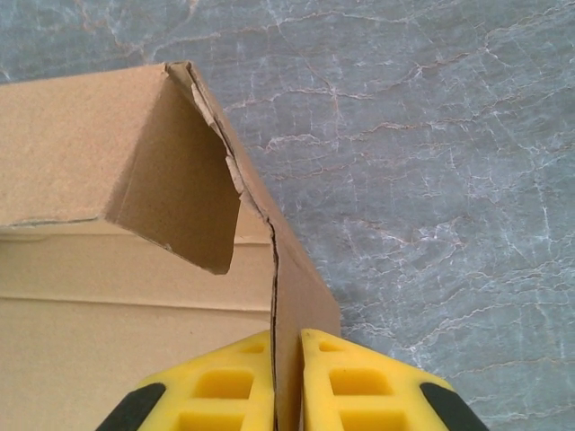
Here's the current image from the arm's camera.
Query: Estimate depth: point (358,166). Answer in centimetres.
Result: Its depth is about 26.6 cm.
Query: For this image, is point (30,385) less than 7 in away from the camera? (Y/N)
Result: N
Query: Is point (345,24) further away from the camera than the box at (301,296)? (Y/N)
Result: Y
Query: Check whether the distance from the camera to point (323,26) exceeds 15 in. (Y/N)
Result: N
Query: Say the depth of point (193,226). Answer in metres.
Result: 0.109 m, roughly.
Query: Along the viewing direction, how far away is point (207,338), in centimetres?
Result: I'd say 24.7 cm.
